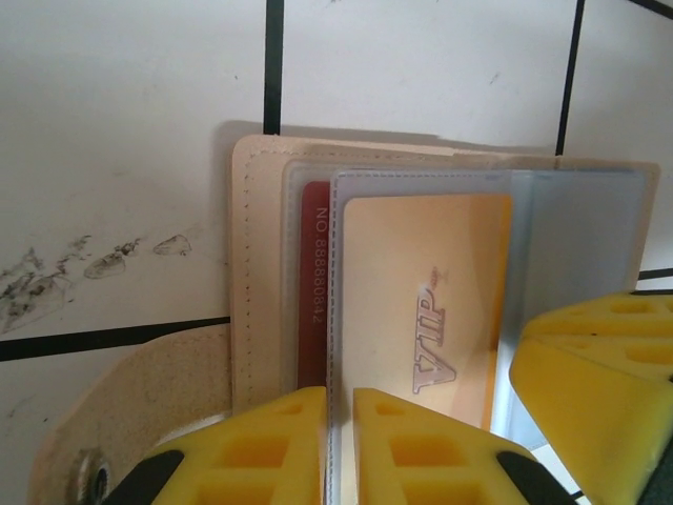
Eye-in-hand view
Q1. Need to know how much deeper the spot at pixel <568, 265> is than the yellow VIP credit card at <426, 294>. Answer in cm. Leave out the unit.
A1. 2.9

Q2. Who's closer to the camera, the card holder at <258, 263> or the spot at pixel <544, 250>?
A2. card holder at <258, 263>

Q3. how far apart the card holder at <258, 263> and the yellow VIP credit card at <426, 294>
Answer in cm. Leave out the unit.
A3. 4.5

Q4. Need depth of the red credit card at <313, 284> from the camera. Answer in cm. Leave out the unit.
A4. 9.4

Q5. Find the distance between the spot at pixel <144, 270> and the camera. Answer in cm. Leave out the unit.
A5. 8.4

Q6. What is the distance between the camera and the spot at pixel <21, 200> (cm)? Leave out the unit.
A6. 7.2

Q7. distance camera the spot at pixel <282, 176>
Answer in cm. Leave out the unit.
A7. 8.9

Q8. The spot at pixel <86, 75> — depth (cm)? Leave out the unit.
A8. 7.3

